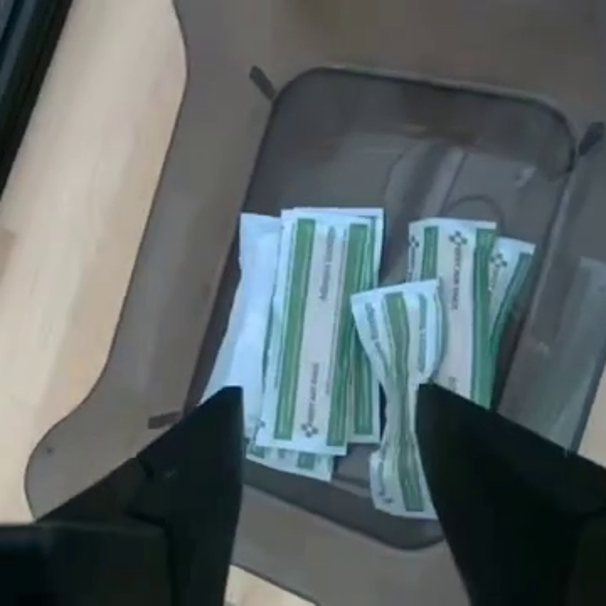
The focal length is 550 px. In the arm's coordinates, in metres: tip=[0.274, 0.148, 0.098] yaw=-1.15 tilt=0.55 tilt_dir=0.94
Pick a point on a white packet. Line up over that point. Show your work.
White packet: pixel (396, 310)
Going straight down, the gripper lands at: (377, 389)
Offset right in the image ≈ 0.007 m
Offset up in the image ≈ 0.028 m
Image right, in the arm's axes = (cos(yaw), sin(yaw)) = (cos(-1.15), sin(-1.15)) = (0.408, -0.913)
Image up, in the arm's axes = (-sin(yaw), cos(yaw)) = (0.913, 0.408)
Move = offset right · image right + offset up · image up = 0.007 · (0.408, -0.913) + 0.028 · (0.913, 0.408) = (0.028, 0.005) m
New position = tip + move = (0.274, 0.148) + (0.028, 0.005) = (0.302, 0.153) m
Distance to move = √(0.028² + 0.005²) = 0.028 m
Lined up to begin with (within 0.02 m)? 0.028 ≥ 0.02, so no
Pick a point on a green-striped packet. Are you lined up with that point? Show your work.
Green-striped packet: pixel (325, 244)
Going straight down, the gripper lands at: (377, 389)
Offset right in the image ≈ -0.018 m
Offset up in the image ≈ 0.054 m
Image right, in the arm's axes = (cos(yaw), sin(yaw)) = (cos(-1.15), sin(-1.15)) = (0.408, -0.913)
Image up, in the arm's axes = (-sin(yaw), cos(yaw)) = (0.913, 0.408)
Move = offset right · image right + offset up · image up = -0.018 · (0.408, -0.913) + 0.054 · (0.913, 0.408) = (0.042, 0.038) m
New position = tip + move = (0.274, 0.148) + (0.042, 0.038) = (0.316, 0.186) m
Distance to move = √(0.042² + 0.038²) = 0.057 m
Lined up (within 0.02 m)? 0.057 ≥ 0.02, so no
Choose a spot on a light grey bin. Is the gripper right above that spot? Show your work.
Light grey bin: pixel (451, 108)
Going straight down, the gripper lands at: (377, 389)
Offset right in the image ≈ 0.030 m
Offset up in the image ≈ 0.105 m
Image right, in the arm's axes = (cos(yaw), sin(yaw)) = (cos(-1.15), sin(-1.15)) = (0.408, -0.913)
Image up, in the arm's axes = (-sin(yaw), cos(yaw)) = (0.913, 0.408)
Move = offset right · image right + offset up · image up = 0.030 · (0.408, -0.913) + 0.105 · (0.913, 0.408) = (0.108, 0.015) m
New position = tip + move = (0.274, 0.148) + (0.108, 0.015) = (0.382, 0.163) m
Distance to move = √(0.108² + 0.015²) = 0.109 m
Lined up (within 0.02 m)? 0.109 ≥ 0.02, so no
